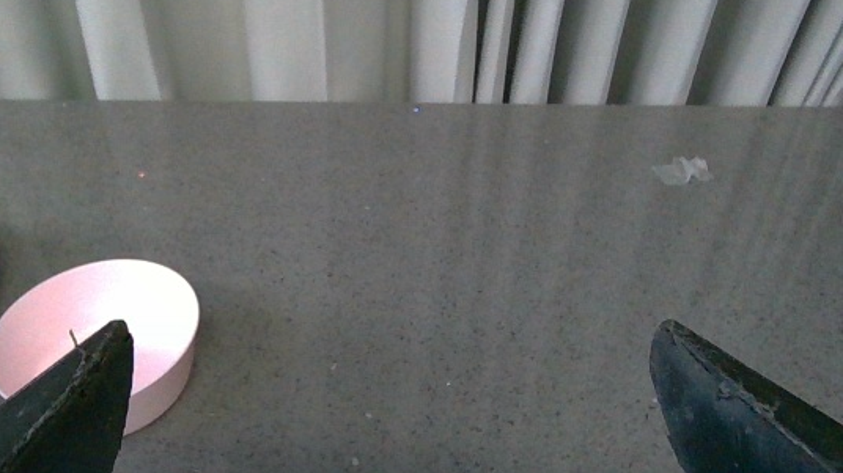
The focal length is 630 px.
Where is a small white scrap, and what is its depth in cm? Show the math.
Location: (683, 170)
Endpoints: (655, 171), (710, 171)
Size in pixels = 710 - 655 = 55 px
True size ≈ 5.2 cm
Depth = focal length · true size / size in pixels = 630 · 5.2 / 55 = 59.6 cm
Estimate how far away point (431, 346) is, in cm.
40.4
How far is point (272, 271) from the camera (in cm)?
46.8
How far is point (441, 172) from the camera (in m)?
0.593
